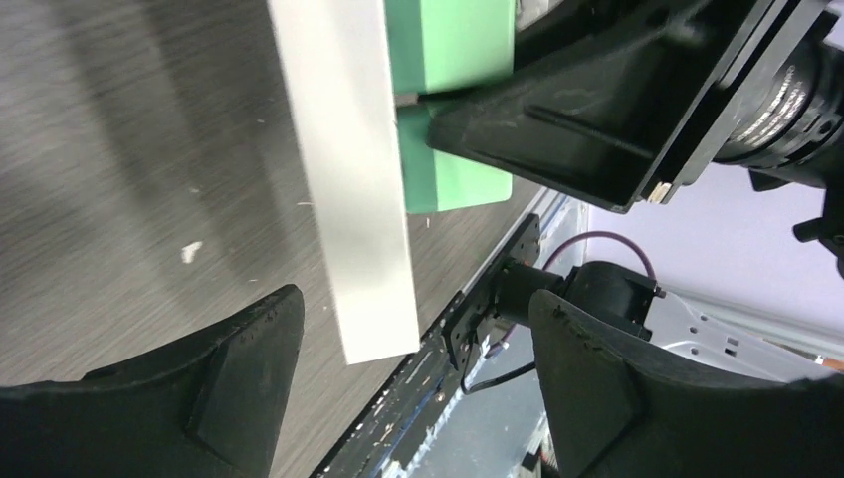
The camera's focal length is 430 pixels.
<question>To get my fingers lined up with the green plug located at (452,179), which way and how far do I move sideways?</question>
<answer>14 mm right</answer>
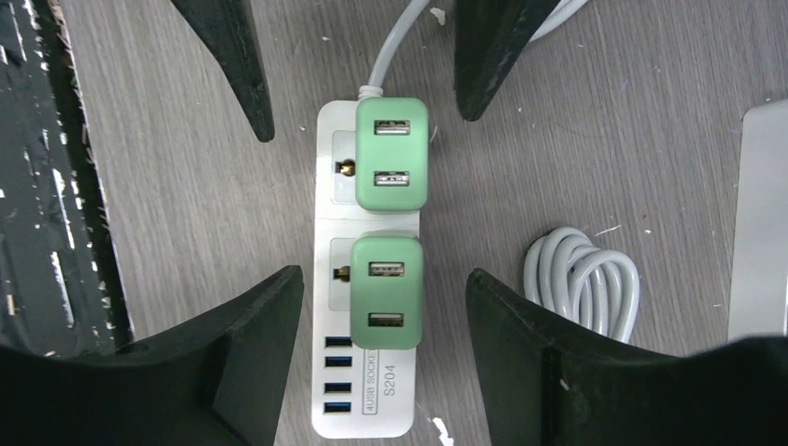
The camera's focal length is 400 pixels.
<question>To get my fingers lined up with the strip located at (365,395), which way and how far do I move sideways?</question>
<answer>8 mm left</answer>
